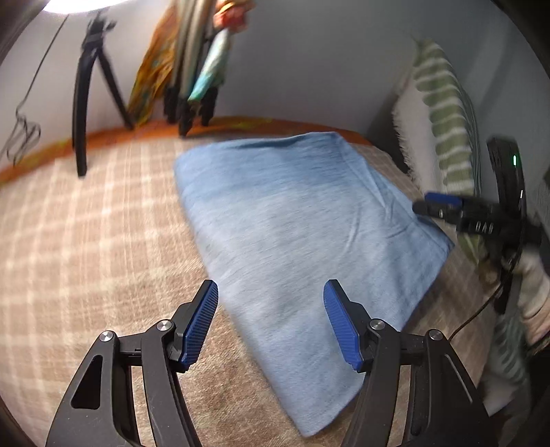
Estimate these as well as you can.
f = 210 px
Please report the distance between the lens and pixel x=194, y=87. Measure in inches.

Close to 7.6 in.

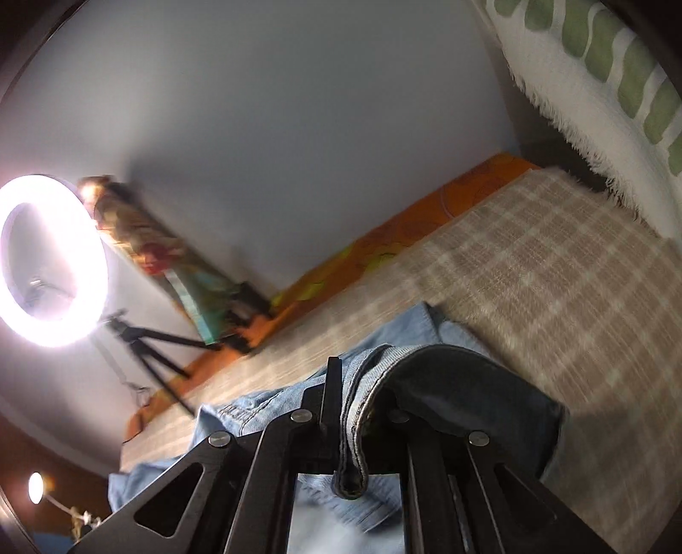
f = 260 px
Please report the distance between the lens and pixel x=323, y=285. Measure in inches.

Close to 13.6 in.

